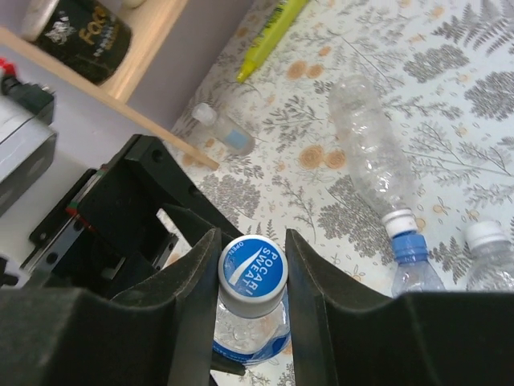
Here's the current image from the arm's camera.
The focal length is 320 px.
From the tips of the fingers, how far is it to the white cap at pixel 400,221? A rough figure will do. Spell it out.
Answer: Twenty-three centimetres.
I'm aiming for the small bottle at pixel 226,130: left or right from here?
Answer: Left.
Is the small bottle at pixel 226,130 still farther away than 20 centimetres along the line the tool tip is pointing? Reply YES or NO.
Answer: YES.
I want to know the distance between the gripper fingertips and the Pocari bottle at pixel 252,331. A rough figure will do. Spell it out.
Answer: Five centimetres.
